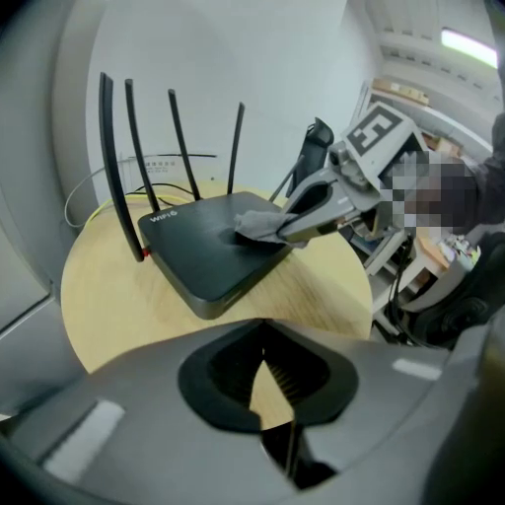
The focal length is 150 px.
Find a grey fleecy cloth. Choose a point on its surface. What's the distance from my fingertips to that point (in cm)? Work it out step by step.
Where the fingertips would meet: pixel (271, 319), depth ≈ 11.0 cm
Grey fleecy cloth: pixel (256, 225), depth ≈ 17.7 cm
Forward = object depth - fingertip depth = 17.7 - 11.0 = 6.7 cm
Right of the fingertips ≈ -1.3 cm
Down from the fingertips ≈ -8.4 cm
Total distance = √(forward² + right² + down²) = √(6.7² + (-1.3)² + (-8.4)²) = 10.8 cm
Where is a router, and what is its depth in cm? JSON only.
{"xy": [209, 263], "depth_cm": 14.6}
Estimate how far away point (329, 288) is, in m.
0.219
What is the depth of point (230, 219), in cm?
21.8
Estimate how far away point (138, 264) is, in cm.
16.4
